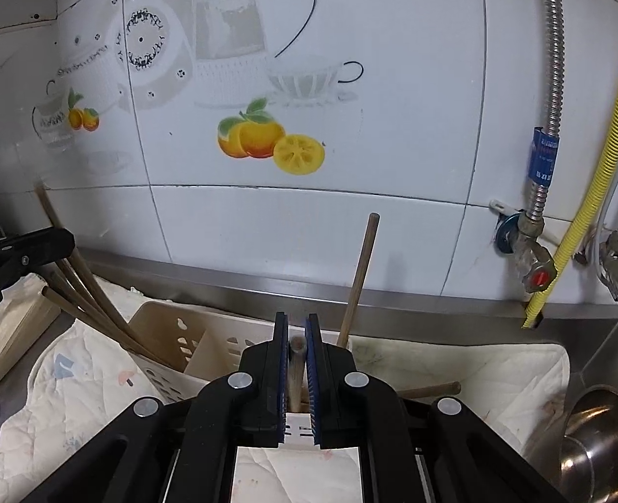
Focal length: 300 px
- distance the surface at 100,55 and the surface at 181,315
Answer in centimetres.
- Roughly 29.4cm.
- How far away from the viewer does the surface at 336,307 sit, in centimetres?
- Roughly 31.4cm.
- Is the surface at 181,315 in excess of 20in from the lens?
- No.
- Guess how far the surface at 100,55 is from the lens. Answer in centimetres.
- Roughly 21.5cm.
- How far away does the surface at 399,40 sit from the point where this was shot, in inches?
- Roughly 7.1in.
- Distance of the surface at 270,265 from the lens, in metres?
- Roughly 0.331m.
